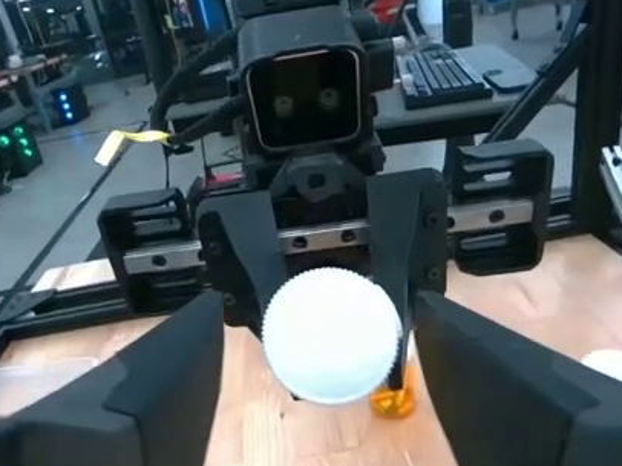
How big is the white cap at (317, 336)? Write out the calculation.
Physical size ~ 2.7 cm
Opposite edges: (262, 336), (400, 336)
Apparent size = 400 - 262 = 138 px
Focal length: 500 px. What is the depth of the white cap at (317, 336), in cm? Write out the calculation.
Distance = focal length * physical size / apparent size = 500 * 2.7 / 138 = 9.8 cm
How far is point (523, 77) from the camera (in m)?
0.94
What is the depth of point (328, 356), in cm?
9.3
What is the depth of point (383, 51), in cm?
19.6
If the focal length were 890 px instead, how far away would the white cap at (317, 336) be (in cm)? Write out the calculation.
Distance = focal length * physical size / apparent size = 890 * 2.7 / 138 = 17.4 cm
